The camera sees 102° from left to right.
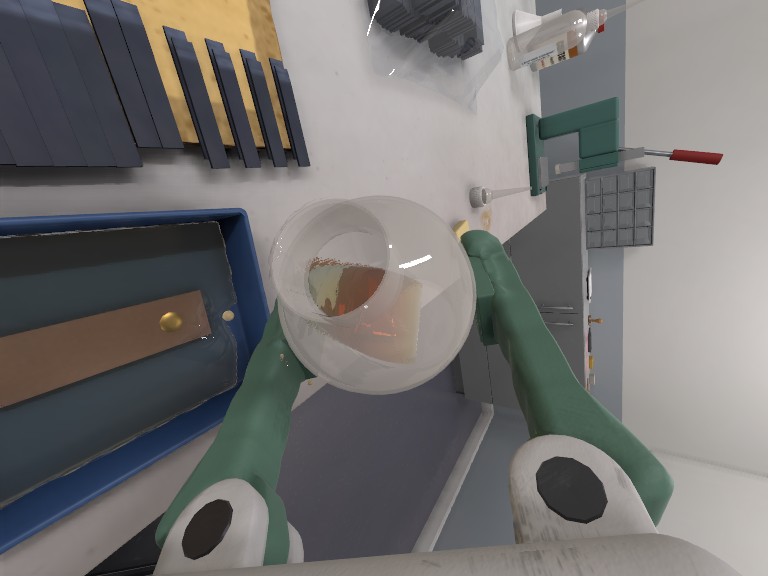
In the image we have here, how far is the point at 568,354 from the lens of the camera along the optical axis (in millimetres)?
1750

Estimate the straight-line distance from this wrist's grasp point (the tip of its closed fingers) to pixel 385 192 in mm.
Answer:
196

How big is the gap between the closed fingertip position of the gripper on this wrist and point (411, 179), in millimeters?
247

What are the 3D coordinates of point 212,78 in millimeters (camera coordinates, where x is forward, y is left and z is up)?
(167, 92, 112)

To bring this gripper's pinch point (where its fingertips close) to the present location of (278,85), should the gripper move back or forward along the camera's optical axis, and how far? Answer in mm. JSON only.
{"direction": "forward", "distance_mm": 62}

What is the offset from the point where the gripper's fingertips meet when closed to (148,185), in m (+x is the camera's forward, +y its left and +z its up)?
(0.014, 0.116, 0.048)

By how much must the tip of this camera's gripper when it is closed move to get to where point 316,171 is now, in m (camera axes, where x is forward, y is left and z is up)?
(0.100, 0.054, 0.087)

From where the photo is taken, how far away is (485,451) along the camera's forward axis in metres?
2.389

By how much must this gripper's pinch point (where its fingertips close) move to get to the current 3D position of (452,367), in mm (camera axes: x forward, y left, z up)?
(2137, -498, -583)

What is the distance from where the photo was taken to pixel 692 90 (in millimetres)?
1515

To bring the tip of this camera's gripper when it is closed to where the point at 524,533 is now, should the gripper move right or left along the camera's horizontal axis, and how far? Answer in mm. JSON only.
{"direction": "right", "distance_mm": 18}

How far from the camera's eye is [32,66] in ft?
0.372

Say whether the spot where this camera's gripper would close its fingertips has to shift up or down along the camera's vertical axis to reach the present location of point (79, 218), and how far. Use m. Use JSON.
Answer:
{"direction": "up", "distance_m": 0.022}

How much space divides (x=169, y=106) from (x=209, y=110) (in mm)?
19

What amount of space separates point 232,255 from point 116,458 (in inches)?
4.03

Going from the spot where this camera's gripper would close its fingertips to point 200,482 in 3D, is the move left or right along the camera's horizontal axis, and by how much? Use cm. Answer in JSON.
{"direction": "left", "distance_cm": 4.3}

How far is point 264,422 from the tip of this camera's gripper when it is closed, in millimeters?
73

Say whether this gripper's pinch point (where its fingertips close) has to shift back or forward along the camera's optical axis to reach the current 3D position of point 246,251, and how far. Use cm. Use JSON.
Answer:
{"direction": "forward", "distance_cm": 2.8}

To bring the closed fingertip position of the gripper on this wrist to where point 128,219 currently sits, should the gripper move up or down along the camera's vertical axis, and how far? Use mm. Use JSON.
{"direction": "up", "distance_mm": 25}

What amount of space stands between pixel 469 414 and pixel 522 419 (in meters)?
0.474
